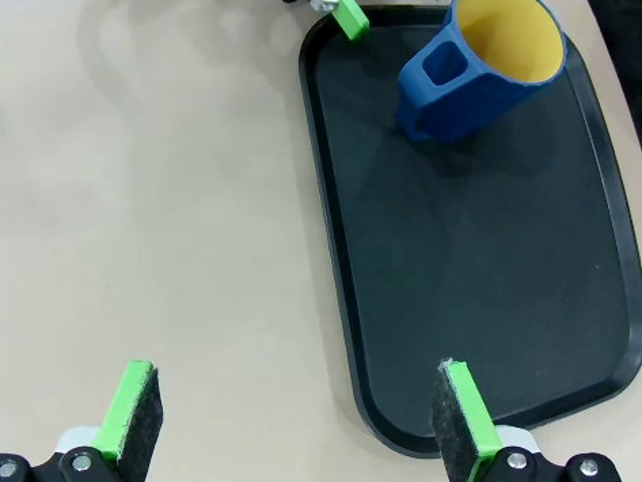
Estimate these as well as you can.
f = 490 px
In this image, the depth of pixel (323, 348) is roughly 332 mm.
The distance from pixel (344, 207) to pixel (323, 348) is 100 mm.
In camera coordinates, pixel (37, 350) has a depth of 304 mm.
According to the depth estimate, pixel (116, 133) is 338 mm from the camera.
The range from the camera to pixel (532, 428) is 330 mm.
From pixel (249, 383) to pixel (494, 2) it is 306 mm.
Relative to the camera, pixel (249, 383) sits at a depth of 321 mm.
